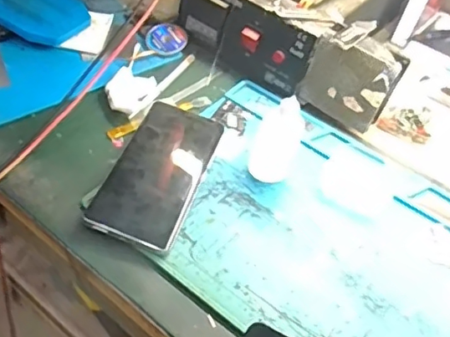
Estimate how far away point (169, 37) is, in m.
0.618
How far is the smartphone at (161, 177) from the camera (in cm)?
48.9
